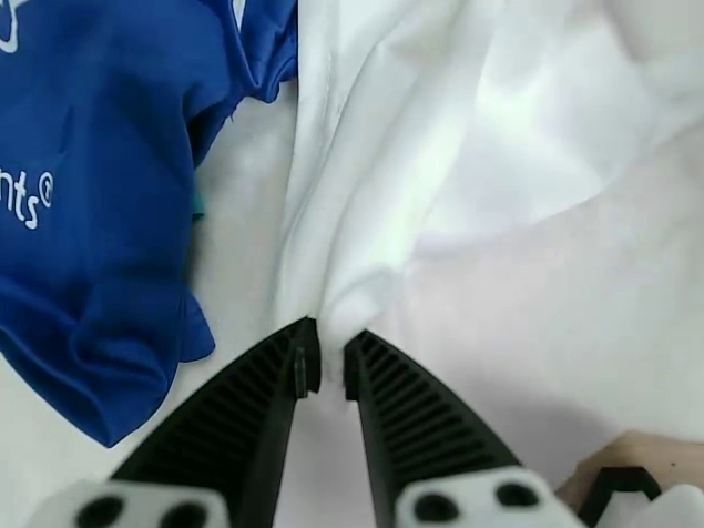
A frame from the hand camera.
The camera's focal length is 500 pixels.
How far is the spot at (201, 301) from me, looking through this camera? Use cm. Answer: 21.5 centimeters
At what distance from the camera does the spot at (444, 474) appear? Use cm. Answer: 8.2 centimeters
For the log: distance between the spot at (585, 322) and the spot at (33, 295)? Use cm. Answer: 21.7 centimeters
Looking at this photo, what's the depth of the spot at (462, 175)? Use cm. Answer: 15.7 centimeters
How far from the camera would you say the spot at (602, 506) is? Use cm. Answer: 17.4 centimeters
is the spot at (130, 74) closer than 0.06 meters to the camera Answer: no
